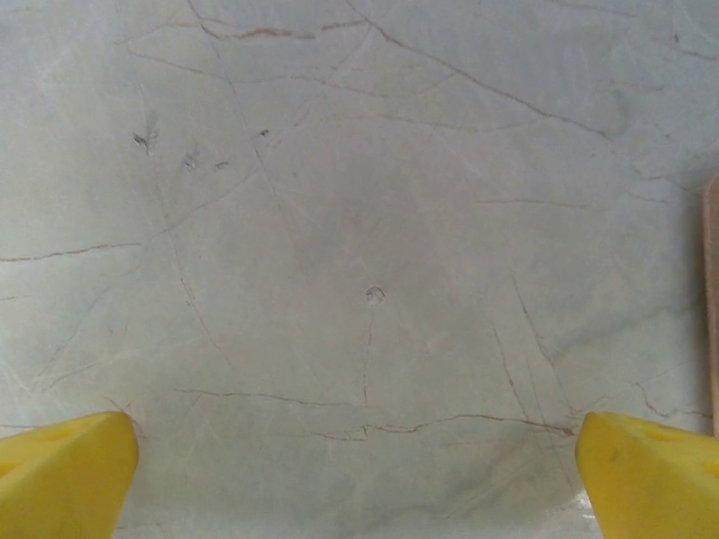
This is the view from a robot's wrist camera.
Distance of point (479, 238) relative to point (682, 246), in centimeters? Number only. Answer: 4.6
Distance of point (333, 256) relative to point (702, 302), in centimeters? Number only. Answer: 8.5
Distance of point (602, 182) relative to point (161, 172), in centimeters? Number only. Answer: 9.9
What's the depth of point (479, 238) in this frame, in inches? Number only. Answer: 3.9
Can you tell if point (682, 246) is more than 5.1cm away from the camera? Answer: yes
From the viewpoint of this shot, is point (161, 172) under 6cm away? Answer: no
